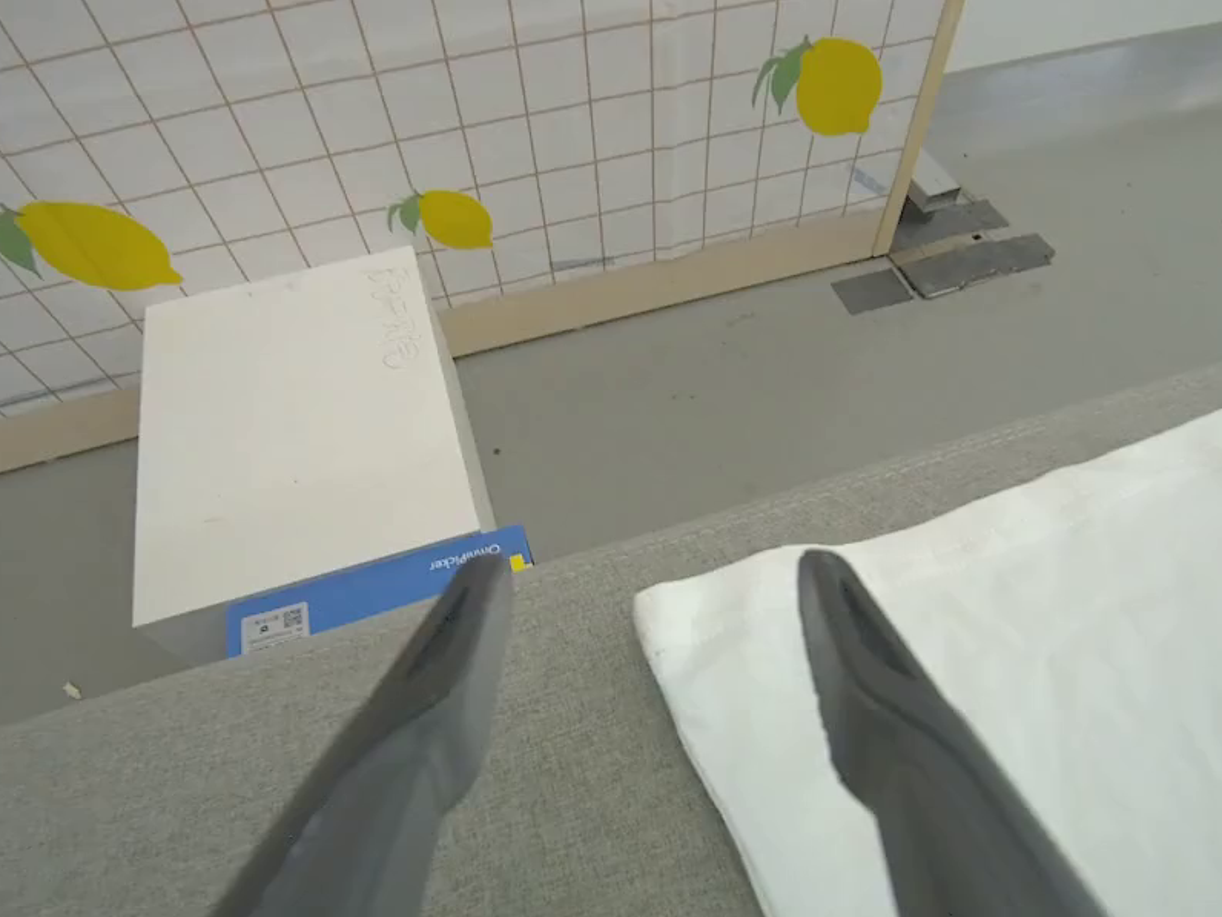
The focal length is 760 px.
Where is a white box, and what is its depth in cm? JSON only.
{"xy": [310, 475], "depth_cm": 52.4}
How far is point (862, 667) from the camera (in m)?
0.10
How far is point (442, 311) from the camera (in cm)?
70.5
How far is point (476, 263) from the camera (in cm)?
67.1
